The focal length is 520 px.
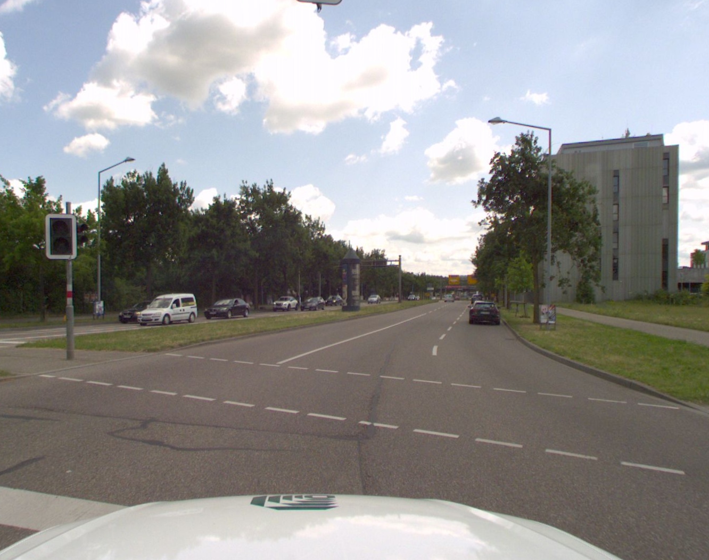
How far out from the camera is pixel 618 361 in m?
12.9

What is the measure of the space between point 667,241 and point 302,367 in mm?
86417

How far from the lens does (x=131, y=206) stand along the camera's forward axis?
3658 cm

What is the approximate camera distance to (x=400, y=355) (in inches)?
543

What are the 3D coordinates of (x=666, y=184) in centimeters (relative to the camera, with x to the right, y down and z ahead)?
(4489, -1359, 8363)

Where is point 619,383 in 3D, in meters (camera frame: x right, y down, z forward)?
(5.03, 2.00, 10.74)

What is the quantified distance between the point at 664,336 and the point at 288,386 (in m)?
17.4

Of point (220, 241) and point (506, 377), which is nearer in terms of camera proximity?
point (506, 377)

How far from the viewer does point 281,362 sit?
1152 cm

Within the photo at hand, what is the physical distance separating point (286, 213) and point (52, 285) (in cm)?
2474

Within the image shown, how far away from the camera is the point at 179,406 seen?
6617mm

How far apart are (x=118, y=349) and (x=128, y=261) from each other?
2669 cm

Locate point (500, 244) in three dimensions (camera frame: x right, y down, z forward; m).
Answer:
(14.95, -3.63, 57.93)

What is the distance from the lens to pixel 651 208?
83946 millimetres

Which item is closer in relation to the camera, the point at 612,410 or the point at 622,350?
the point at 612,410

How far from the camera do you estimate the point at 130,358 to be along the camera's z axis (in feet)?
36.3

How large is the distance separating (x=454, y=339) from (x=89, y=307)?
1145 inches

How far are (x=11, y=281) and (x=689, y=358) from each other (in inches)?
1380

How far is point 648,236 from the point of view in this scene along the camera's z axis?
83.9 metres

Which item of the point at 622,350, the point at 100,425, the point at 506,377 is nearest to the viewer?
the point at 100,425

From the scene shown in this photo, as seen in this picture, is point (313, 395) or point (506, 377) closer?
point (313, 395)

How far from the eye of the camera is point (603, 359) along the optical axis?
1319 cm

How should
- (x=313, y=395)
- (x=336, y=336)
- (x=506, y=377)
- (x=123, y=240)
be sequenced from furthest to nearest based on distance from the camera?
(x=123, y=240) > (x=336, y=336) > (x=506, y=377) > (x=313, y=395)
